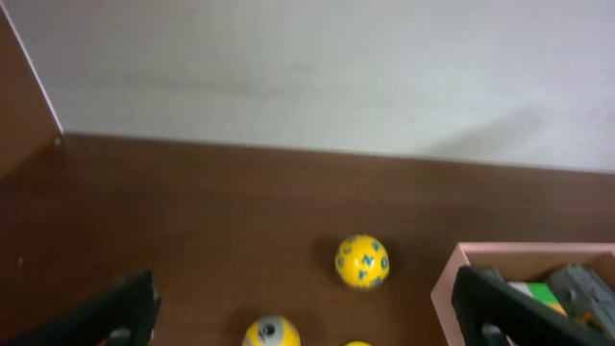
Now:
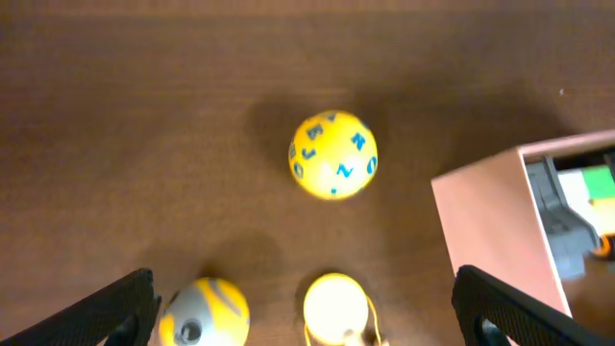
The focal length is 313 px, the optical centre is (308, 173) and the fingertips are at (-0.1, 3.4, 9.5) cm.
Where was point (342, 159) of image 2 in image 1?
[366, 253]
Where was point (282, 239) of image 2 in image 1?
[326, 317]
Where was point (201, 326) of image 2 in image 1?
[275, 328]
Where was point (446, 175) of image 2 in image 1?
[437, 284]
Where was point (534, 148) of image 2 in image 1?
[471, 246]
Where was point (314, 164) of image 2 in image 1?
[350, 258]
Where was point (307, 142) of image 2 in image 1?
[346, 244]
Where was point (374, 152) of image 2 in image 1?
[385, 255]
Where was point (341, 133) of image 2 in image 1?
[366, 240]
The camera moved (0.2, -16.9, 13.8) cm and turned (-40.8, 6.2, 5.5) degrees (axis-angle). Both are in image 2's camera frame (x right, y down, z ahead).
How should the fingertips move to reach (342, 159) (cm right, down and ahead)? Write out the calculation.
Same point in image 1: (366, 253)
Lens distortion: small
With the camera's turn undone = (366, 253) rotated by (40.8, -6.2, -5.5) degrees = (330, 13)
Parallax in y = 13 - 159 = -146 px
Pixels from centre = 13 - 173 = -160 px
Depth = (focal length * move down - pixels from centre * move ahead) / parallax = (313 * (-16.9) - (-160) * 13.8) / (-146) = (-5289.7 - (-2208)) / (-146) = -3081.7 / (-146) = 21.1 cm
Right of the camera = (x - centre x) * depth / focal length = (342 - 308) * 21.1 / 313 = 2.3 cm
Down from the camera = (y - centre y) * depth / focal length = (159 - 173) * 21.1 / 313 = -0.9 cm
From the fingertips = (right, down, depth) - fingertips = (2.3, -0.9, 21.1) - (-0.1, 3.4, 9.5) = (2.4, -4.3, 11.6) cm
Between the fingers? no
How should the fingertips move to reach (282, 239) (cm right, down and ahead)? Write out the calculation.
Same point in image 1: (326, 317)
Lens distortion: small
With the camera's turn undone = (326, 317) rotated by (40.8, -6.2, -5.5) degrees = (293, 82)
Parallax in y = 82 - 239 = -157 px
Pixels from centre = 82 - 173 = -91 px
Depth = (focal length * move down - pixels from centre * move ahead) / parallax = (313 * (-16.9) - (-91) * 13.8) / (-157) = (-5289.7 - (-1255.8)) / (-157) = -4033.9 / (-157) = 25.7 cm
Right of the camera = (x - centre x) * depth / focal length = (282 - 308) * 25.7 / 313 = -2.1 cm
Down from the camera = (y - centre y) * depth / focal length = (239 - 173) * 25.7 / 313 = 5.4 cm
From the fingertips = (right, down, depth) - fingertips = (-2.1, 5.4, 25.7) - (-0.1, 3.4, 9.5) = (-2.0, 2.0, 16.2) cm
Between the fingers? no
